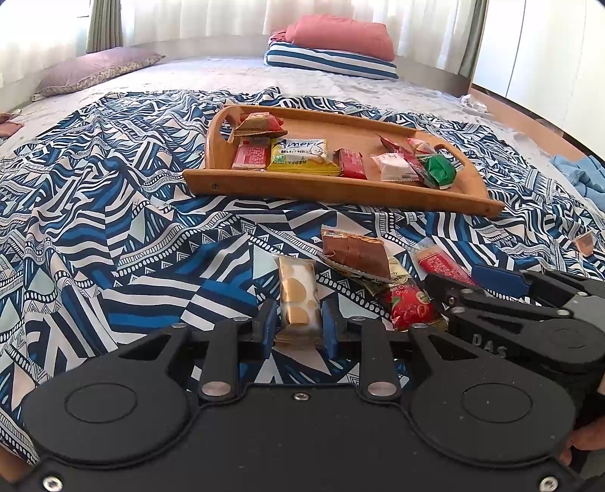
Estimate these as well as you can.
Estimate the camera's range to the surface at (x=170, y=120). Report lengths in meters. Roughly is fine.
0.38 m
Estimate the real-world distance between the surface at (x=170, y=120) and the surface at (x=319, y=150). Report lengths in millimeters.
249 mm
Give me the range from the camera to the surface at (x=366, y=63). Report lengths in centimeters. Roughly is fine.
113 cm
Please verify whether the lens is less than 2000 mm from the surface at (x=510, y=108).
yes
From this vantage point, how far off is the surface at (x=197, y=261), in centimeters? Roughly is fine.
19 cm
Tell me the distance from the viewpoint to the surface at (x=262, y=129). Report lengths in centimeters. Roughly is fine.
33 cm
